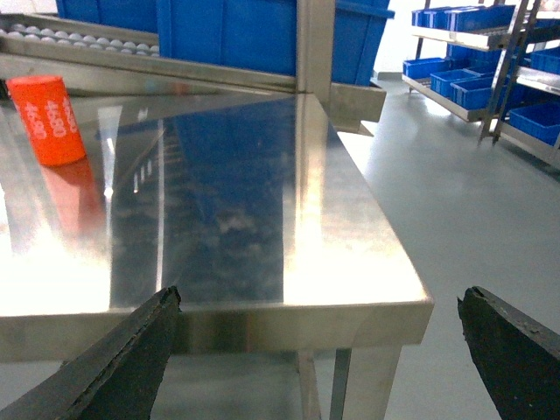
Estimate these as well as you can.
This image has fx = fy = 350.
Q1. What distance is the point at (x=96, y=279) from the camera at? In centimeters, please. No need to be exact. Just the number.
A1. 22

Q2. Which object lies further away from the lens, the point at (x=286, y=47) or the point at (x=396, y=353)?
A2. point at (x=286, y=47)

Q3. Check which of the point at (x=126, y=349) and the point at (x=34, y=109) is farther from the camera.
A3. point at (x=34, y=109)

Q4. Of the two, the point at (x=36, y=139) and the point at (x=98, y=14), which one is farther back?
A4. point at (x=98, y=14)

